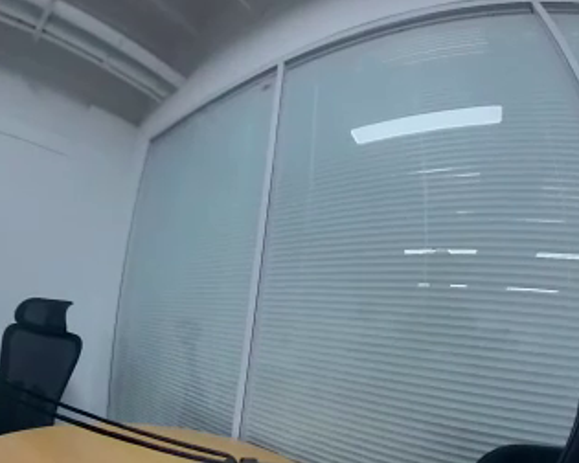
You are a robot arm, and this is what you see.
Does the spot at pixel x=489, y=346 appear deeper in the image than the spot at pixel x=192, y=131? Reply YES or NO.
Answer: NO
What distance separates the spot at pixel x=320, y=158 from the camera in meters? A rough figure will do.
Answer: 1.01 meters, roughly.
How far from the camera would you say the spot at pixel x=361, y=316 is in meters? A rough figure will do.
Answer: 0.73 meters, roughly.
